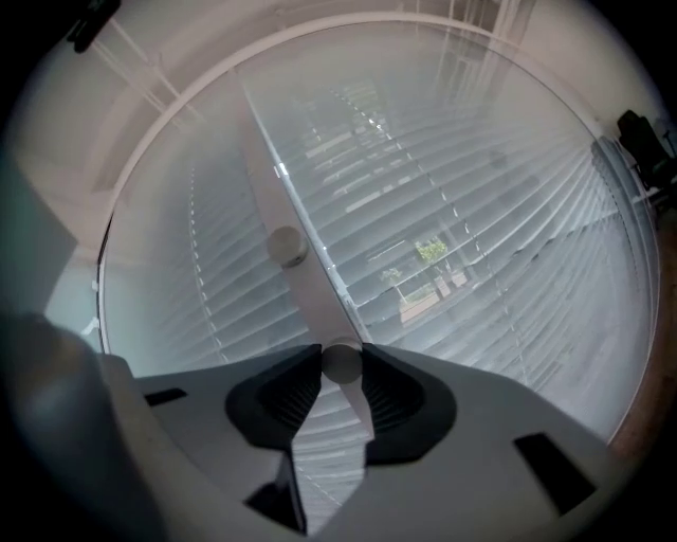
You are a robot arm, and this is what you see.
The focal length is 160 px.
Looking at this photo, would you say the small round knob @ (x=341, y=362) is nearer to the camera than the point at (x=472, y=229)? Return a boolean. True
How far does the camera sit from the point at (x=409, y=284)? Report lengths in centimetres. 14.4cm.
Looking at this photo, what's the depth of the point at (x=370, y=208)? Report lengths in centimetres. 16.1cm.
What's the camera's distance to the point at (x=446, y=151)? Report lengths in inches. 6.0in.
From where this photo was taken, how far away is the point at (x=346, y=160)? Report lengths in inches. 6.9in.
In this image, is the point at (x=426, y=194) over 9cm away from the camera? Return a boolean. True
